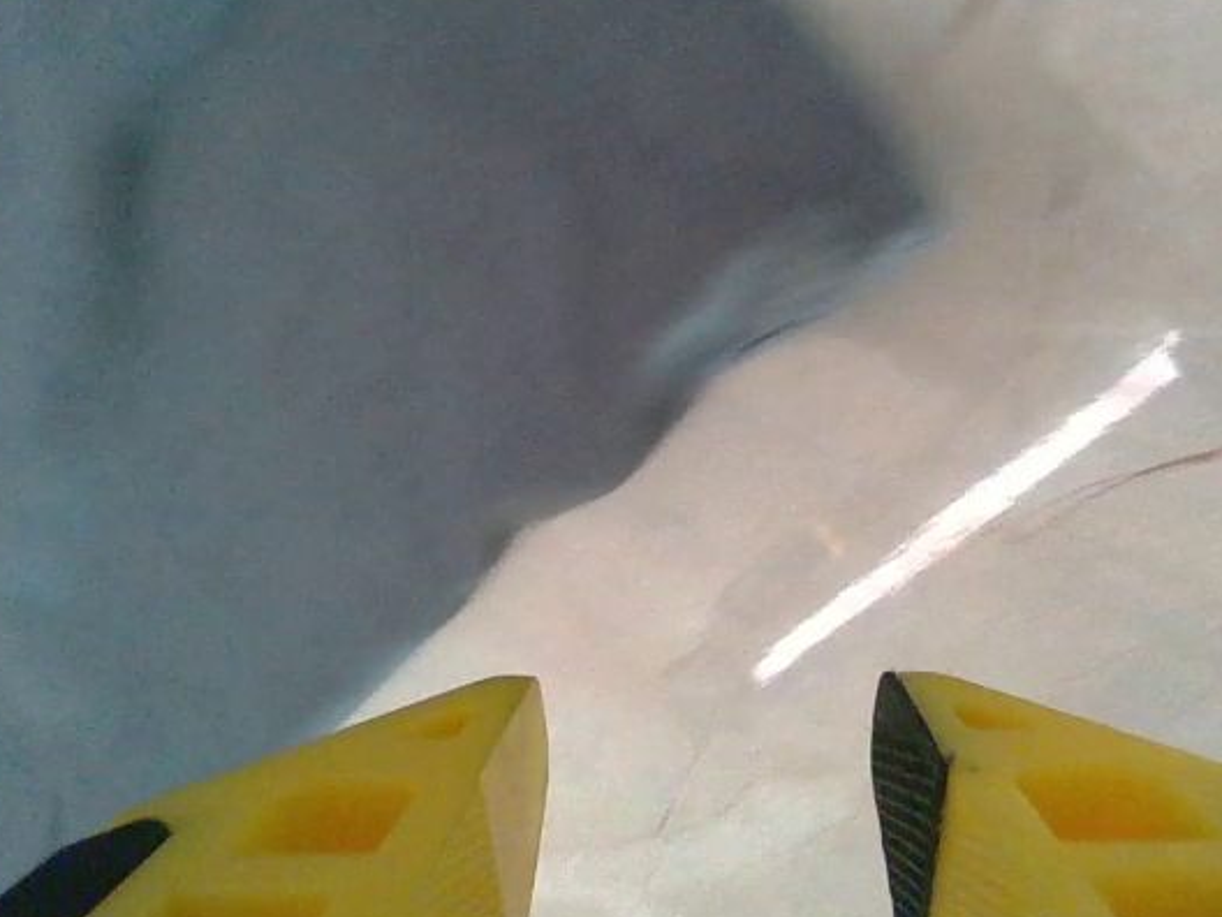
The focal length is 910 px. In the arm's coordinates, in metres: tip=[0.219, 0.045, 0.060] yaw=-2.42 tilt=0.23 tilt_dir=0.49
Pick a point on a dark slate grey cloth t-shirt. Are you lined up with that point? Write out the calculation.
Dark slate grey cloth t-shirt: pixel (357, 237)
Going straight down, the gripper lands at: (783, 478)
Gap right in the image ≈ -0.066 m
Gap up in the image ≈ 0.035 m
Image right, in the arm's axes = (cos(yaw), sin(yaw)) = (cos(-2.42), sin(-2.42)) = (-0.751, -0.661)
Image up, in the arm's axes = (-sin(yaw), cos(yaw)) = (0.661, -0.751)
Move = gap right * image right + gap up * image up = -0.066 * (-0.751, -0.661) + 0.035 * (0.661, -0.751) = (0.073, 0.017) m
New position = tip + move = (0.219, 0.045) + (0.073, 0.017) = (0.292, 0.062) m
Length of the move = sqrt(0.073^2 + 0.017^2) = 0.075 m
Lined up (within 0.02 m)? 0.075 >= 0.02, so no
